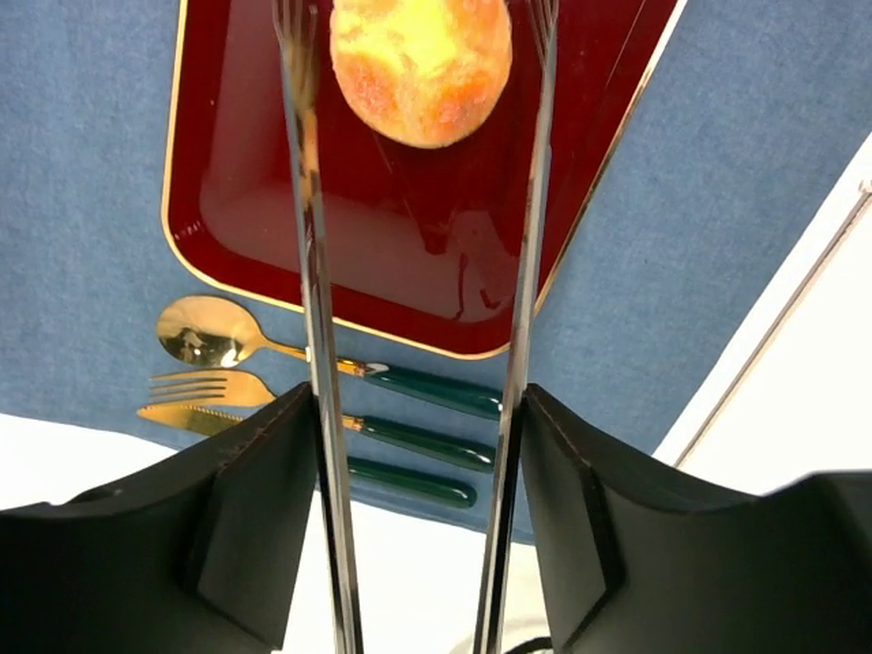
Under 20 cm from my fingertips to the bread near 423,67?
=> yes
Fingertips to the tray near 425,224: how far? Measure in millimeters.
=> 111
